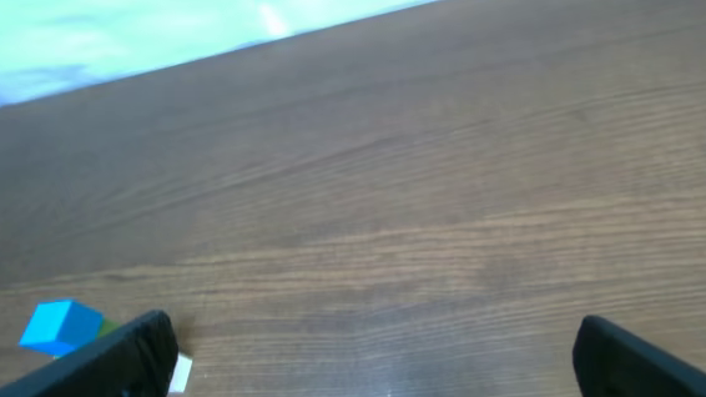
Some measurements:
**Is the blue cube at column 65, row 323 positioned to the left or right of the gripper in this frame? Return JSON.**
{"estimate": "left"}

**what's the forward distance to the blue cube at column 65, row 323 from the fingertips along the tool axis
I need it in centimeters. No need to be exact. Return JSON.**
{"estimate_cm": 11}

